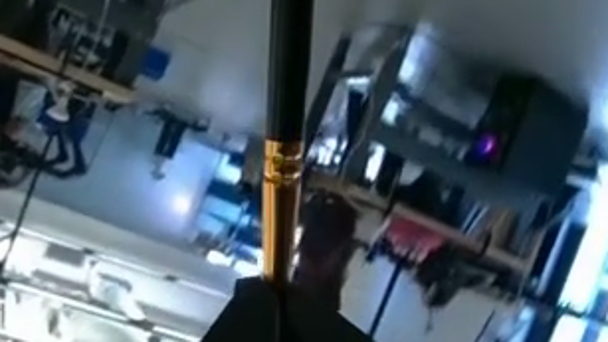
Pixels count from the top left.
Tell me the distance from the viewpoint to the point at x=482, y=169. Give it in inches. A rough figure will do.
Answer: That's 133 in.
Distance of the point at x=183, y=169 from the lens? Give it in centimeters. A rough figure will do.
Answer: I'd say 480 cm.
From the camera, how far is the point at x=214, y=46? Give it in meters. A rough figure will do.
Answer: Depth: 4.71 m.
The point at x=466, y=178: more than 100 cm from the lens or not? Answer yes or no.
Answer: Yes.
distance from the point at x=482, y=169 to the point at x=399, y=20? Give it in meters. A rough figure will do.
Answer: Around 0.86 m, point to point.
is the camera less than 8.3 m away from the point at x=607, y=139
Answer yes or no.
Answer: Yes.
